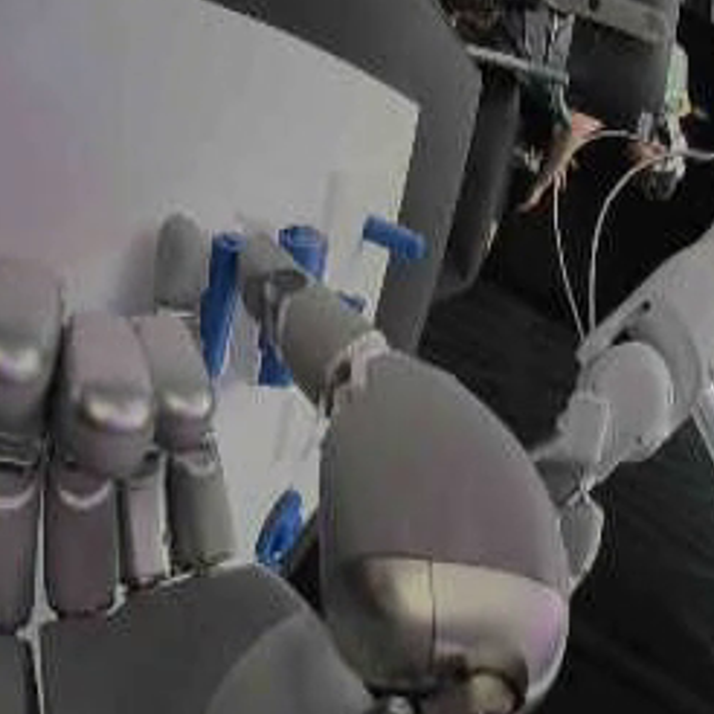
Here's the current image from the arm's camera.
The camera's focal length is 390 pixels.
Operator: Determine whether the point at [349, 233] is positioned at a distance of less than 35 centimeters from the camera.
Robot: Yes.
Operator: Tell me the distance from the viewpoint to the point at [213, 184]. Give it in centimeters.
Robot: About 13.4 centimeters.
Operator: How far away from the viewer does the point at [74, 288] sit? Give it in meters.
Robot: About 0.093 meters.
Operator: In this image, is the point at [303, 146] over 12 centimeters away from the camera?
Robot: Yes.
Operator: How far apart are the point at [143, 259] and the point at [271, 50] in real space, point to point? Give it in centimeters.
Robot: About 8.7 centimeters.
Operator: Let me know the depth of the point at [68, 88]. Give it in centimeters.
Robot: About 7.1 centimeters.
